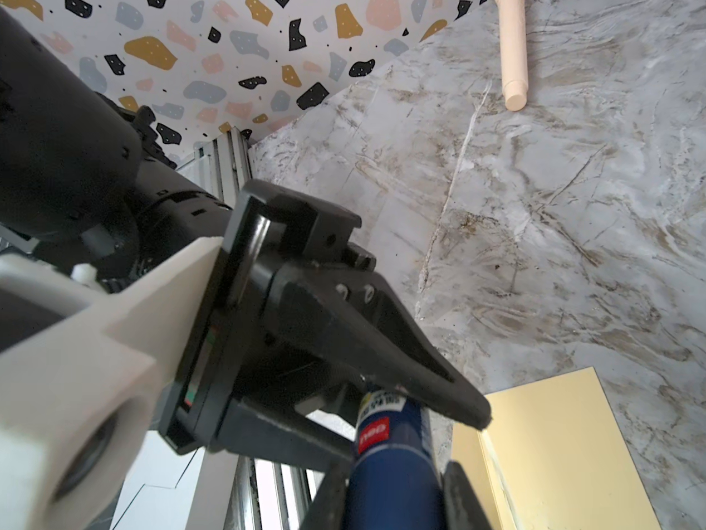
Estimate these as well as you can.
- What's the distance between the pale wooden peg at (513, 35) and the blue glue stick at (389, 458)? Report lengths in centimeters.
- Straight line: 53.2 cm.
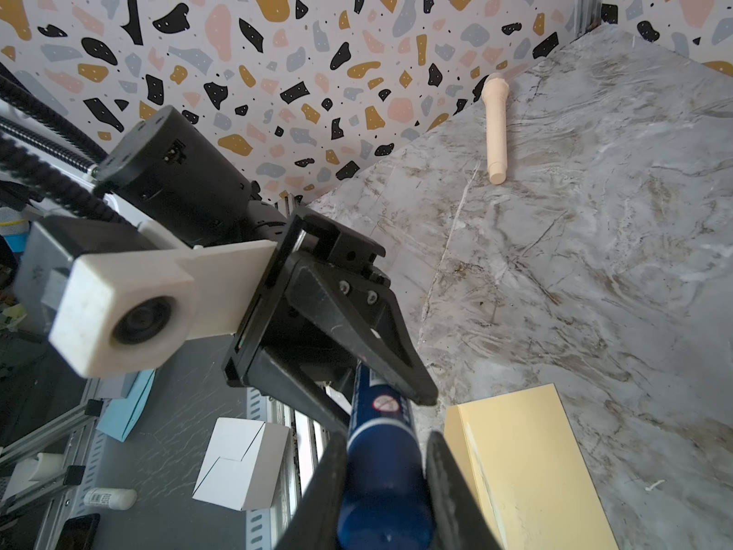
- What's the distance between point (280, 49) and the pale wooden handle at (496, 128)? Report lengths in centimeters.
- Straight line: 40.6 cm.
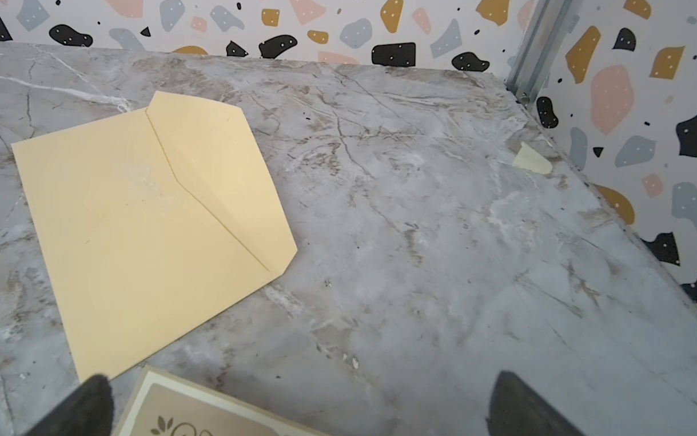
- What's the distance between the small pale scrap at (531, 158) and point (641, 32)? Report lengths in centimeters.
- Straight line: 15.2 cm.
